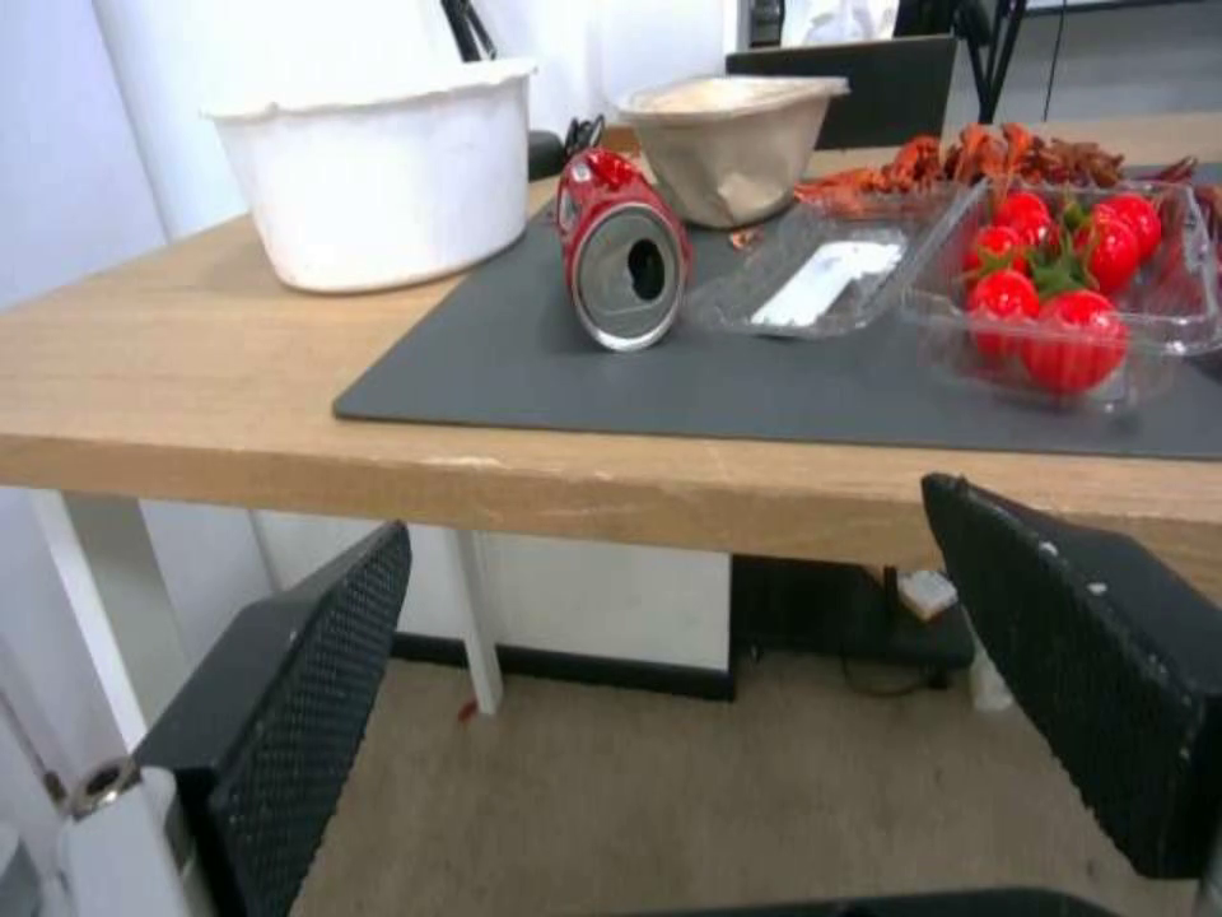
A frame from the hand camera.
Question: The white tub seen at x=376, y=189: how long in mm? Use a full sentence.
Answer: A ruler laid along the white tub seen at x=376, y=189 would read about 184 millimetres.

Question: Range to the white tub seen at x=376, y=189 in mm? Use a full sentence.
Answer: The depth at the white tub seen at x=376, y=189 is 379 millimetres.

Question: If I'm looking through this camera, how far away is the beige bowl seen at x=727, y=142 in mm? Use a full sentence.
Answer: The beige bowl seen at x=727, y=142 lies at roughly 404 millimetres from the camera.

